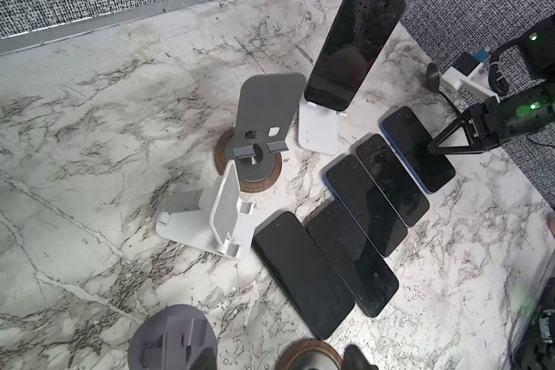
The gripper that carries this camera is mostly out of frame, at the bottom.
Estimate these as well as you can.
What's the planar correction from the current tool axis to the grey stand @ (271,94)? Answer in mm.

left 3 millimeters, then up 55 millimeters

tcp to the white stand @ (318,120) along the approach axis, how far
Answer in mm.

386 millimeters

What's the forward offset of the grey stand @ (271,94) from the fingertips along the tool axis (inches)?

8.8 inches

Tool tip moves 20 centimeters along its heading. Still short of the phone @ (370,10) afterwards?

yes

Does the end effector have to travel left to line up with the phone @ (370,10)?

no

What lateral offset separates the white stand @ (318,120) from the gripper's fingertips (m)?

right 0.068 meters

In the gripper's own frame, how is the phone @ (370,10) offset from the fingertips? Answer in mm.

right 110 millimeters, then up 131 millimeters, then forward 315 millimeters

